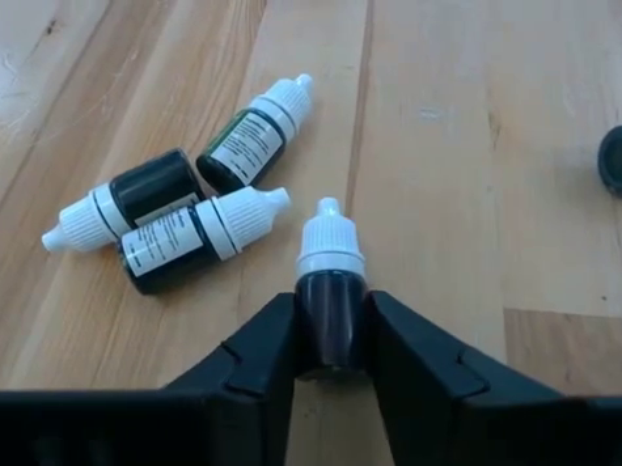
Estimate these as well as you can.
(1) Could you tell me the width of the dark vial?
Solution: approx. 0.6 inches
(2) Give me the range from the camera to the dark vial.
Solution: approx. 3.8 inches
